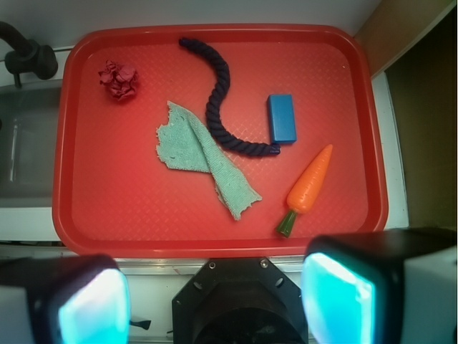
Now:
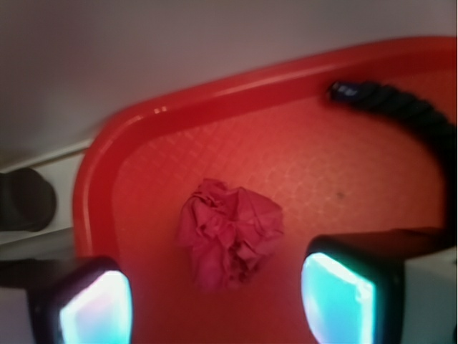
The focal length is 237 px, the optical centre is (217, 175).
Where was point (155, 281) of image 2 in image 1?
[96, 97]
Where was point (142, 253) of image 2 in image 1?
[93, 84]
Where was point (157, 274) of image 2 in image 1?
[97, 94]
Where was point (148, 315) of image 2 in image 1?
[88, 111]
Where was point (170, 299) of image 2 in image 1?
[100, 106]
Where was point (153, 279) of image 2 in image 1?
[95, 96]
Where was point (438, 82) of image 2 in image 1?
[249, 39]
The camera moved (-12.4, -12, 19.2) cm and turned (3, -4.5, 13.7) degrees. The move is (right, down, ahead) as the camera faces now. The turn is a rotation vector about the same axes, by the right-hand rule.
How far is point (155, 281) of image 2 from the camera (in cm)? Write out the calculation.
Match in image 1: (96, 97)
Lens distortion: small
With the camera's turn undone = (96, 97) rotated by (-3, 4.5, -13.7) degrees = (107, 140)
Shift in y = 140 - 281 = -141 px
Pixels from centre = 140 - 175 = -35 px
Depth = (focal length * move down - pixels from centre * move ahead) / shift = (237 * (-12) - (-35) * 19.2) / (-141) = (-2844 - (-672)) / (-141) = -2172 / (-141) = 15.4 cm
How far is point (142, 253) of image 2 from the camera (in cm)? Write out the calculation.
Match in image 1: (93, 84)
Lens distortion: small
With the camera's turn undone = (93, 84) rotated by (-3, 4.5, -13.7) degrees = (102, 129)
Shift in y = 129 - 253 = -124 px
Pixels from centre = 129 - 175 = -46 px
Depth = (focal length * move down - pixels from centre * move ahead) / shift = (237 * (-12) - (-46) * 19.2) / (-124) = (-2844 - (-883.2)) / (-124) = -1960.8 / (-124) = 15.8 cm
